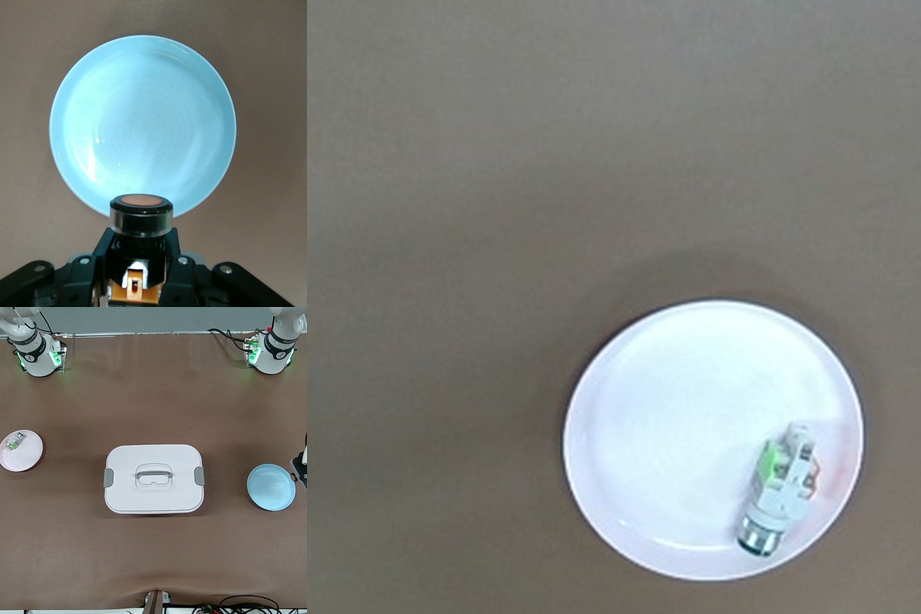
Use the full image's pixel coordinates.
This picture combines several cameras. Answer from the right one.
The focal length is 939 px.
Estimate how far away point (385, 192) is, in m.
0.54
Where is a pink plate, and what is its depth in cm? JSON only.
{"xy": [714, 438], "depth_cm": 58.8}
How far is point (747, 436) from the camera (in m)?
0.59
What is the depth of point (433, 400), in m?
0.57
